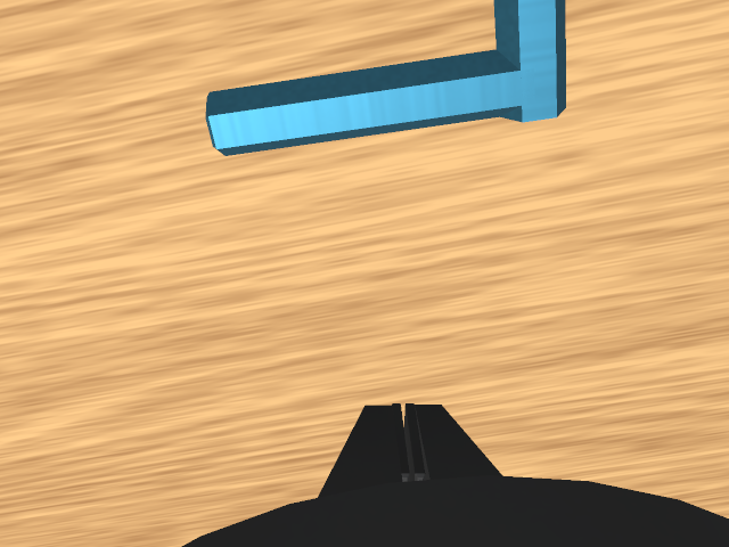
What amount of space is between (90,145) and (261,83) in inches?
1.02

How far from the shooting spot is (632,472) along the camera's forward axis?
5.02 inches

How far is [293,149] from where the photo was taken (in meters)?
0.098

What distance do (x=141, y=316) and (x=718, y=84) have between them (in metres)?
0.091

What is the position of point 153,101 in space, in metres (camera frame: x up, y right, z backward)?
(0.023, -0.029, -0.095)

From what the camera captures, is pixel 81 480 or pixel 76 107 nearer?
pixel 76 107

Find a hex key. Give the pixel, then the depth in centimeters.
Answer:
(407,90), 8.7 centimeters

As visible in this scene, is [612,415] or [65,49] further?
[612,415]

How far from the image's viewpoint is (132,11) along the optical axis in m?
0.089

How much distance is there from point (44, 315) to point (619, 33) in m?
0.095

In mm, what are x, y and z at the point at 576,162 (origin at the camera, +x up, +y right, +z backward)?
(16, 31, -99)

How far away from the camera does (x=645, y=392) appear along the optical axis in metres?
0.119

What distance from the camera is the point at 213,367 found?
0.115 metres

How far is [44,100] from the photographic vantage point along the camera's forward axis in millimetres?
94

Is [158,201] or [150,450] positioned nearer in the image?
[158,201]

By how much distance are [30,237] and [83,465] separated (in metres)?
0.045

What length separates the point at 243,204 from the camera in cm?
10.2

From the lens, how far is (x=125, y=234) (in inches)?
4.09
